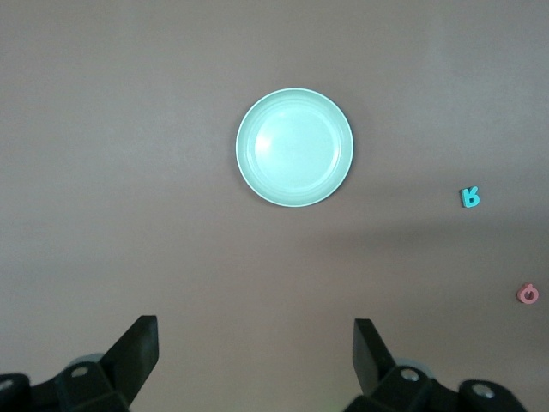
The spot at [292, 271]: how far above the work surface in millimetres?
About 0 mm
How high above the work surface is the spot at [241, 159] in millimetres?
About 22 mm
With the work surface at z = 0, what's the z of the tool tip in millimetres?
About 447 mm
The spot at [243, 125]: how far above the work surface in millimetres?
About 22 mm
